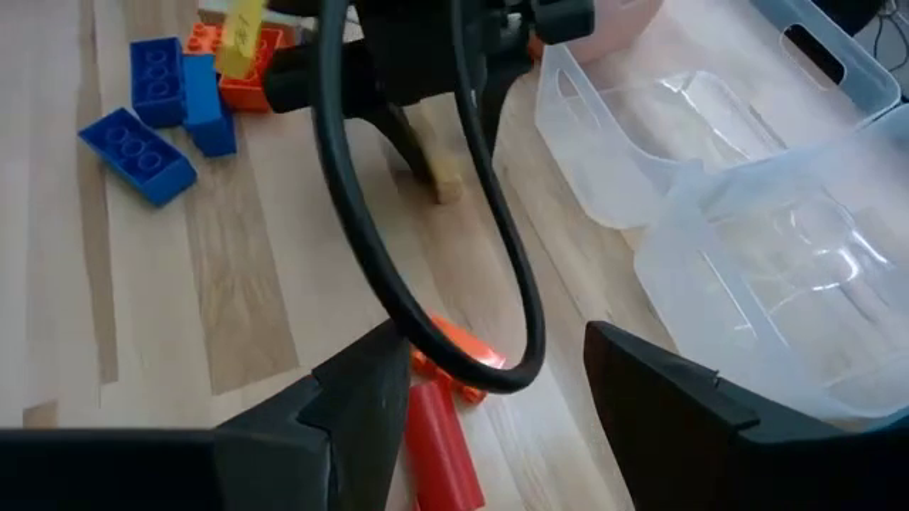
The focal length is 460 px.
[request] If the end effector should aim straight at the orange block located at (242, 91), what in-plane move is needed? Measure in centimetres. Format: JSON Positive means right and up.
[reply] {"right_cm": -16.5, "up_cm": 5.2}
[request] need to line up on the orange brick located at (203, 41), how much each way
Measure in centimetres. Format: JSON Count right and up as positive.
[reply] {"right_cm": -20.5, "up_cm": 8.7}
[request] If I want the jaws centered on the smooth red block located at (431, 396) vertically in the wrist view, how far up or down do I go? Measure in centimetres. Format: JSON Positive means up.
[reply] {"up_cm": -8.7}
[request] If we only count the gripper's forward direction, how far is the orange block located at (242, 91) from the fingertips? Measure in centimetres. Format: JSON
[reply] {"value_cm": 24.8}
